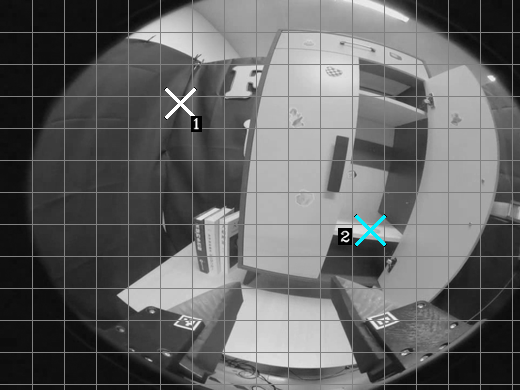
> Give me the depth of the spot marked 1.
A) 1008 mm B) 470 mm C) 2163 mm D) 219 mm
A) 1008 mm
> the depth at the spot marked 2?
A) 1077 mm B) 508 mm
B) 508 mm
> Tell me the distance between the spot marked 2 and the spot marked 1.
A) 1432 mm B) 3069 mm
A) 1432 mm
